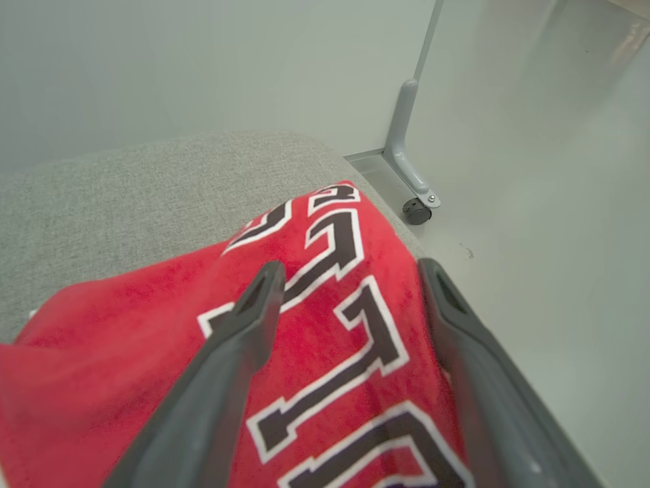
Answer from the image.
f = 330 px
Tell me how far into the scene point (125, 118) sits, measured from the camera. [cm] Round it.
49
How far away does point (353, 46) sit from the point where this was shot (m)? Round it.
0.61
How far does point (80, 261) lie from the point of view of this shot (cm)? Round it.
19
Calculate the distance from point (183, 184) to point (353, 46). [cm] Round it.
51
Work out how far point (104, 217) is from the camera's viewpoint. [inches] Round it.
8
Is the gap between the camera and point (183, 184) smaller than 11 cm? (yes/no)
no
